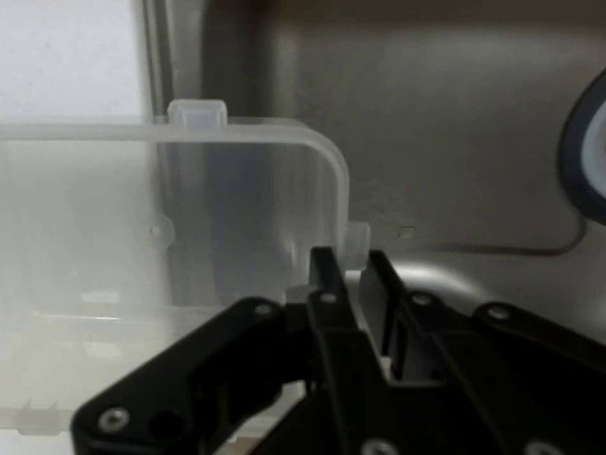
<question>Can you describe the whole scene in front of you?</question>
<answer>A translucent plastic container with small tabs on its rim fills the left side of the view, with my black gripper fingers at its edge. Behind it are a grey metal surface and a white surface, and a round object with a dark rim and a pale centre is partly visible on the right.</answer>
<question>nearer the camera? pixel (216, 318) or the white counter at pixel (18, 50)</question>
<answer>The closer one is pixel (216, 318).</answer>
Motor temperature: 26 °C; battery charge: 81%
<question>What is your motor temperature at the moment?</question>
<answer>26 °C</answer>
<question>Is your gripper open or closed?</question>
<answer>My gripper is nearly closed, with only a narrow gap between the fingertips.</answer>
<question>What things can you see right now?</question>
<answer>I can see a translucent plastic container, a grey metal surface, a white surface, a round dark-rimmed object and my black gripper.</answer>
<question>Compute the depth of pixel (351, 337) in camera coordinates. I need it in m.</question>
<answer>That's 0.103 m.</answer>
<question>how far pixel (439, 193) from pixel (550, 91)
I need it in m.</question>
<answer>0.131 m or so.</answer>
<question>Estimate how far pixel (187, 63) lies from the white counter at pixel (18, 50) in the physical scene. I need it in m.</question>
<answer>I get 0.105 m.</answer>
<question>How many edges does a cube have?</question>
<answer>A cube has twelve edges.</answer>
